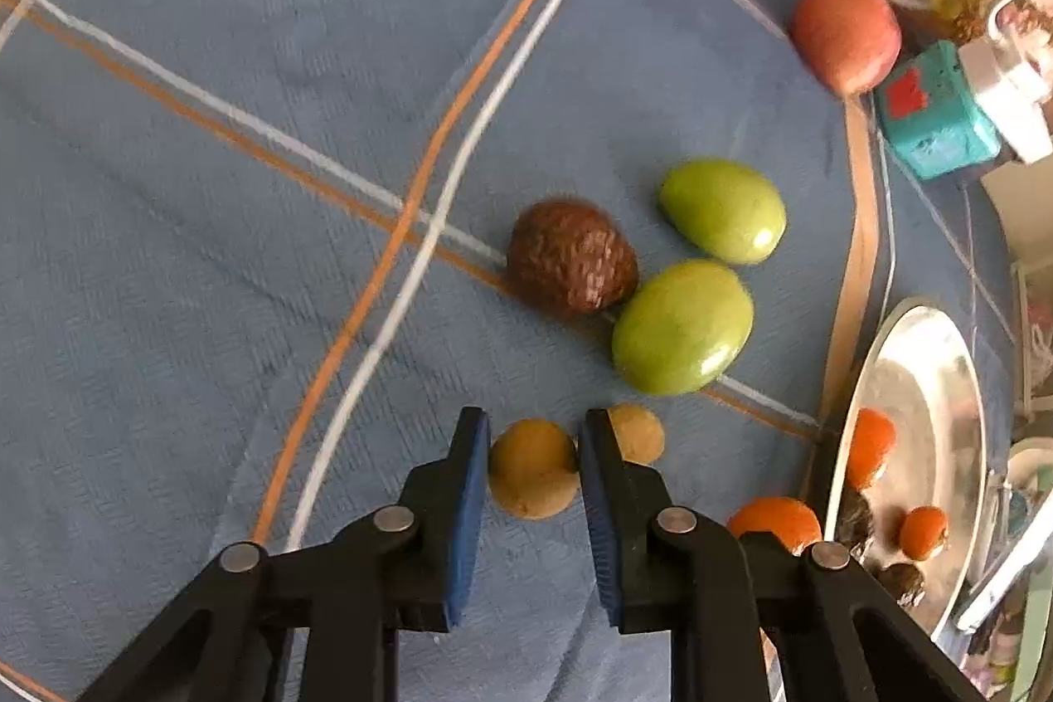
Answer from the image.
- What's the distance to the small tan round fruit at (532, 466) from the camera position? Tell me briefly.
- 4.7 inches from the camera.
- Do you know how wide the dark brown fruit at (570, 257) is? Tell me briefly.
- Approximately 1.4 inches.
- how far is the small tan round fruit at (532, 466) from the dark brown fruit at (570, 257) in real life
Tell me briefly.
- 2.3 inches
